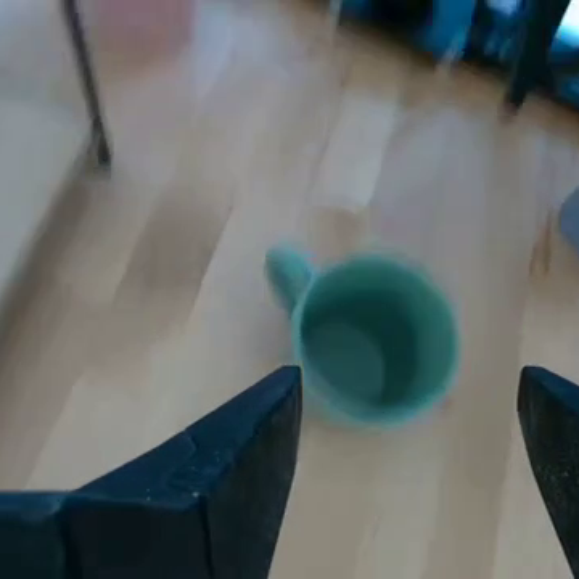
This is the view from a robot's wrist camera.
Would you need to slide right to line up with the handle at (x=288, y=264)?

nope

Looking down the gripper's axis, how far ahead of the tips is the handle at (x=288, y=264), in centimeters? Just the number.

17.3

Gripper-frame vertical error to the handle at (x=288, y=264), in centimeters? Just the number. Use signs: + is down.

2.5

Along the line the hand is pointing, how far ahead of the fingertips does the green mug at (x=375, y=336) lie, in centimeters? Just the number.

22.4

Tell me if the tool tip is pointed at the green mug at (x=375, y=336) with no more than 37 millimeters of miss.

nope

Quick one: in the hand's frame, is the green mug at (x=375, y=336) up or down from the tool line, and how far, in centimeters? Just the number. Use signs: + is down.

9.1

